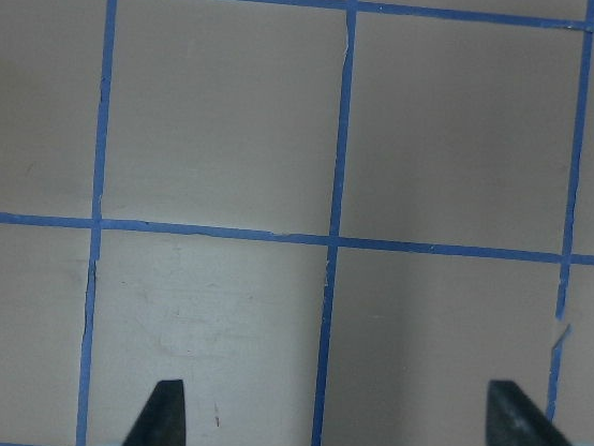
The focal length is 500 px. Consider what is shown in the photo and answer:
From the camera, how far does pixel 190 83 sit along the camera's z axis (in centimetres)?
49.8

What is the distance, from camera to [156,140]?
0.50 m

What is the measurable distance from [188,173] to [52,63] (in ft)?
0.57

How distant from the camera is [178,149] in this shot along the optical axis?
50.1cm

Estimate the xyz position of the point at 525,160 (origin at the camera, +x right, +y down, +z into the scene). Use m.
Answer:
(0.235, -0.064, 0.511)

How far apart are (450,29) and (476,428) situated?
412mm

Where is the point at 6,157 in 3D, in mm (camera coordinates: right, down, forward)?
(-292, -66, 496)

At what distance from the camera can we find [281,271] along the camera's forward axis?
510 mm

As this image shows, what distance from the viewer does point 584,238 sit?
51.7cm

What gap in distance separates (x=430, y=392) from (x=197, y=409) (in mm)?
241

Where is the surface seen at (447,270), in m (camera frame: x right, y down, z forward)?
(0.155, 0.049, 0.515)

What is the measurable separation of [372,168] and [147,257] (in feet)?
0.81

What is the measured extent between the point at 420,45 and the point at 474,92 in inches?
2.86

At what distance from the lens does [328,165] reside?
506 millimetres

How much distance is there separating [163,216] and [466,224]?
1.018ft

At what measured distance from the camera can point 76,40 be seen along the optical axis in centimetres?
49.3

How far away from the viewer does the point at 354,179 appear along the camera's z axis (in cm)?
50.7

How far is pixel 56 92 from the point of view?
495 millimetres
